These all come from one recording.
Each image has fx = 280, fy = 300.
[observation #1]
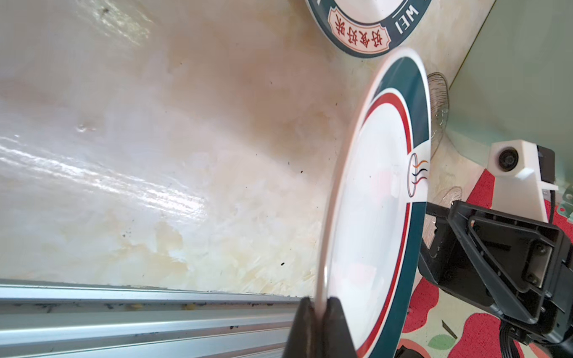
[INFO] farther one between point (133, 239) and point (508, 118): point (508, 118)
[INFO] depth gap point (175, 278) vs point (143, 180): 4.9cm
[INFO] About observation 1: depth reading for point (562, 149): 28.0cm
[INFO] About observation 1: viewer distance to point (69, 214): 16.5cm
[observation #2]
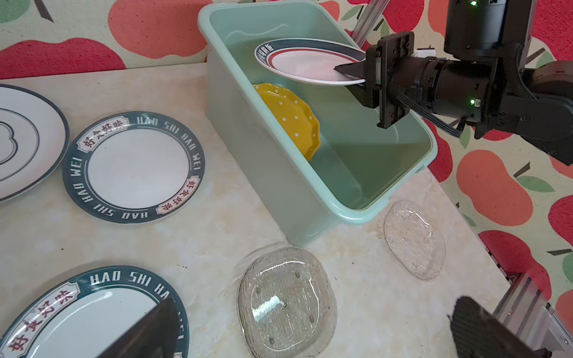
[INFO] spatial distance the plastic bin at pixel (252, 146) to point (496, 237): 64.7cm
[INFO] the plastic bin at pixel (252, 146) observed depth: 44.9cm
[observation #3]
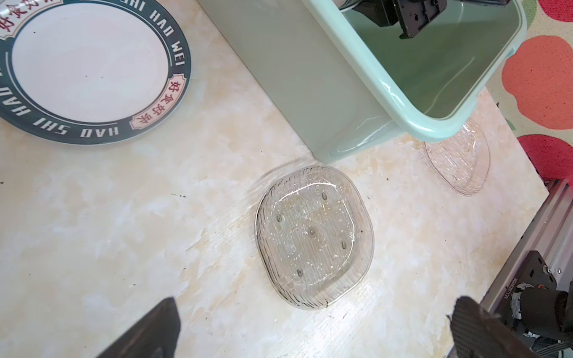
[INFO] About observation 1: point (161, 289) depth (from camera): 22.6cm
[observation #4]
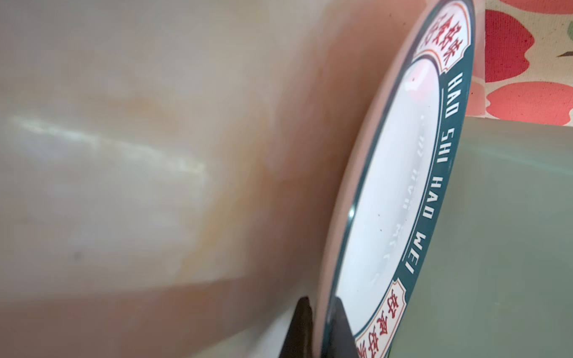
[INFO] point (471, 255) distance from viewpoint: 22.4cm
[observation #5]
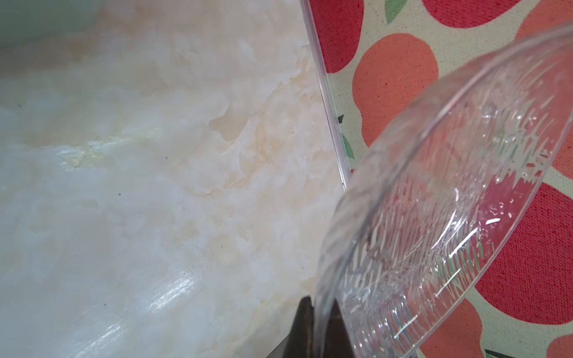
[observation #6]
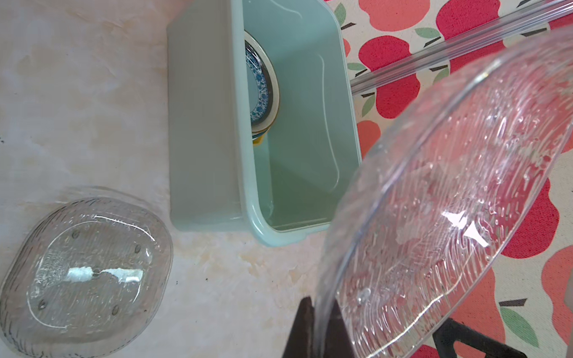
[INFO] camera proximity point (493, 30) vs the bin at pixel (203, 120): the bin at pixel (203, 120)
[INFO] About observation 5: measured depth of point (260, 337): 31.6cm
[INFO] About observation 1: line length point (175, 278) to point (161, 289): 1.1cm
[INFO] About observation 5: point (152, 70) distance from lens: 24.0cm
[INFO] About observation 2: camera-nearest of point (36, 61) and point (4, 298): point (4, 298)
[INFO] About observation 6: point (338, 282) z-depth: 8.1cm
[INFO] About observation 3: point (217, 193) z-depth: 33.2cm
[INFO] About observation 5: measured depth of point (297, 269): 34.2cm
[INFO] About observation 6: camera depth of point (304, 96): 53.2cm
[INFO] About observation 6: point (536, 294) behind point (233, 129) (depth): 17.8cm
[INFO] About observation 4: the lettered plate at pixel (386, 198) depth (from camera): 14.5cm
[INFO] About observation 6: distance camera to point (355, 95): 83.0cm
